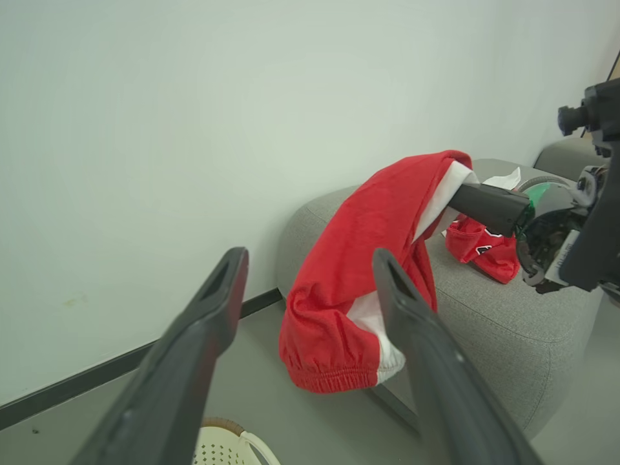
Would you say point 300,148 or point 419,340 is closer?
point 419,340

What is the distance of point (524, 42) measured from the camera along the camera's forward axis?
1145mm

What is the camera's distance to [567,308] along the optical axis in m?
0.446

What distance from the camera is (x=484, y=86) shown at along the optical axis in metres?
1.090

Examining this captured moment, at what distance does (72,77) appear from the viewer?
0.377m

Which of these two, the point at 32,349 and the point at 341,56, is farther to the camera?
the point at 341,56

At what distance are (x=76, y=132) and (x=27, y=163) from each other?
0.071 metres

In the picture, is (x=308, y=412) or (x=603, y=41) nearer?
(x=308, y=412)

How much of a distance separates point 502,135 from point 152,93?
1467 millimetres

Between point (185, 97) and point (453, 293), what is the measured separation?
1.642 ft

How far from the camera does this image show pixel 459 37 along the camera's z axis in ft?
2.839

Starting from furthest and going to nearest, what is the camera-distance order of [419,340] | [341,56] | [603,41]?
[603,41] → [341,56] → [419,340]

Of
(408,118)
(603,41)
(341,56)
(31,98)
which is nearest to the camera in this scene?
(31,98)

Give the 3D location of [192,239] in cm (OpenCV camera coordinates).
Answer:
(-22.2, 1.4, 59.2)

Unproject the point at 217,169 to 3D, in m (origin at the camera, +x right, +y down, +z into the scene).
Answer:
(-0.165, -0.113, 0.566)

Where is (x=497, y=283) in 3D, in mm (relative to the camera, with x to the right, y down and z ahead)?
(282, 76, 463)

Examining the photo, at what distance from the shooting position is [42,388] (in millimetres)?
505

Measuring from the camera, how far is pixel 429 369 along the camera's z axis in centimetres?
7.2

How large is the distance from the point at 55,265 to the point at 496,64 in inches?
53.46

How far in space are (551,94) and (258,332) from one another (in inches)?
73.44

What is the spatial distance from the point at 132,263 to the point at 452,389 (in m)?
0.574

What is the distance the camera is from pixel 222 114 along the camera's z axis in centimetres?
52.9

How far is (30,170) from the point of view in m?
0.384
